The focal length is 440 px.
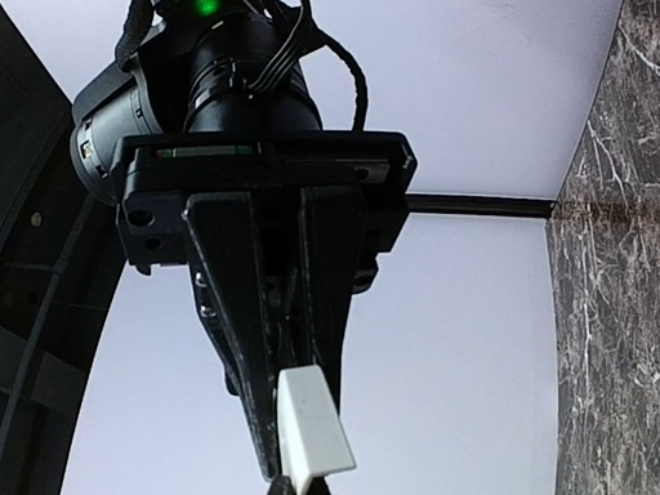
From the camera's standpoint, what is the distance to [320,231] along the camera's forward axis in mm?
120

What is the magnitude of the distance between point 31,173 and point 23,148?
17.6 cm

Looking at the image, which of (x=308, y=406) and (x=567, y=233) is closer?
(x=308, y=406)

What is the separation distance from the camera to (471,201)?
91.6 centimetres

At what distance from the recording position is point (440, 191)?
3.044 ft

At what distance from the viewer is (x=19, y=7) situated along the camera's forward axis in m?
0.553

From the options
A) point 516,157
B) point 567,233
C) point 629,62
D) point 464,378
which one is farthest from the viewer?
point 516,157

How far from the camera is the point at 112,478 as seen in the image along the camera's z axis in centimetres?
72.0

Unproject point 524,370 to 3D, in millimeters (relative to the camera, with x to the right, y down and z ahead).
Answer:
(355, 219, 731)

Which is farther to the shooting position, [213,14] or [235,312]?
[213,14]

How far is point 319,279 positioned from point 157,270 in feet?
3.087

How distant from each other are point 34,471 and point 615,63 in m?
3.472

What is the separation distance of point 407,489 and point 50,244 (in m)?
2.862

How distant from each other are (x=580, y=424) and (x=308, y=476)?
63.3cm

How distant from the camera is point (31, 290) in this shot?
2465 mm

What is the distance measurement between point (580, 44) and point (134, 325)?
39.47 inches

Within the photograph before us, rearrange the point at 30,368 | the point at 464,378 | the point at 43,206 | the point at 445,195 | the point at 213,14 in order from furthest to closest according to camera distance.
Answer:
the point at 43,206
the point at 30,368
the point at 445,195
the point at 464,378
the point at 213,14

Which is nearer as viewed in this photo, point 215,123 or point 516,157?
point 215,123

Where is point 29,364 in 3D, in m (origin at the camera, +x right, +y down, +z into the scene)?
(-1.893, 0.740, 2.273)

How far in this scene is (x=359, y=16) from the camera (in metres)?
0.587

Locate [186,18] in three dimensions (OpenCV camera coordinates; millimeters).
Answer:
(-69, -113, 190)

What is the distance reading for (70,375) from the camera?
2606 millimetres

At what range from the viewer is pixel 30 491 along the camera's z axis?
7.236 ft
